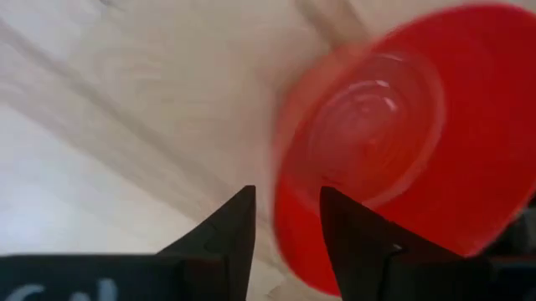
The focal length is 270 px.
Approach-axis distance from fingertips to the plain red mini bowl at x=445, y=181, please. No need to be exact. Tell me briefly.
30 millimeters ahead.
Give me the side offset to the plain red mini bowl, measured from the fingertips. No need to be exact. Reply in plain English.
For the plain red mini bowl: 82 millimeters to the right.
